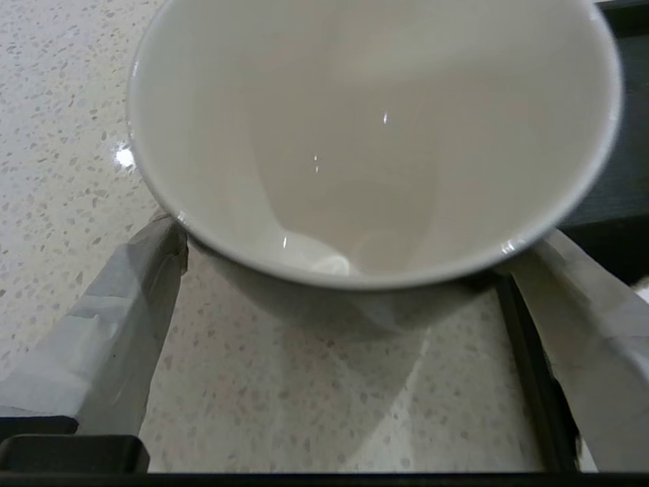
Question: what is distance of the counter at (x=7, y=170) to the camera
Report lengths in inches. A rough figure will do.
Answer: 8 in

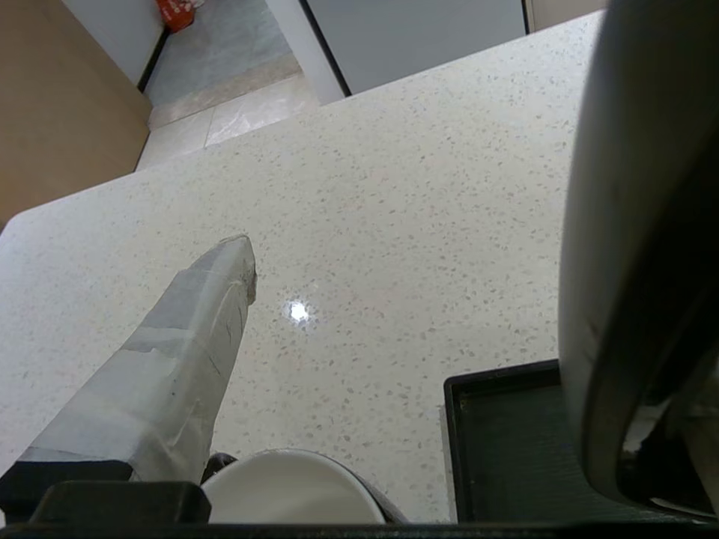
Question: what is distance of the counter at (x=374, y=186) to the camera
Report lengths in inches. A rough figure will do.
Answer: 16 in

